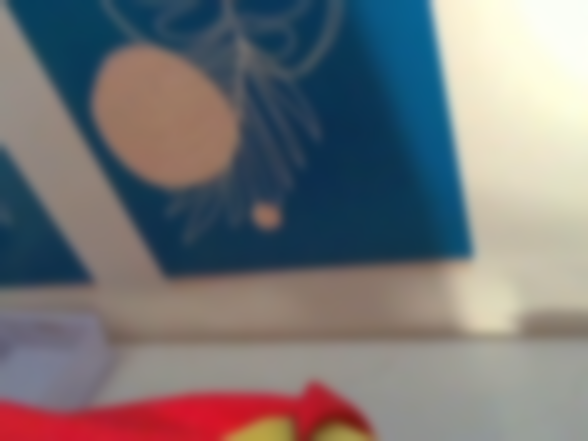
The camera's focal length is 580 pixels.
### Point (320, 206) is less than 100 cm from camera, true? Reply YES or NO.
YES.

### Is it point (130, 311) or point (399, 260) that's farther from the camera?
Point (130, 311).

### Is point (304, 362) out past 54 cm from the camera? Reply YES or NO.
YES.

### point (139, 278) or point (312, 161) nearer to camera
Point (312, 161).

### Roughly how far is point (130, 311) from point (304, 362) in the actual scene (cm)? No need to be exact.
29 cm.

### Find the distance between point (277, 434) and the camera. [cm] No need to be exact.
8 cm.

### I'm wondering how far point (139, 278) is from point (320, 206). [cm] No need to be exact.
31 cm.

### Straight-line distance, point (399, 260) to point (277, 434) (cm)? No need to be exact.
60 cm.

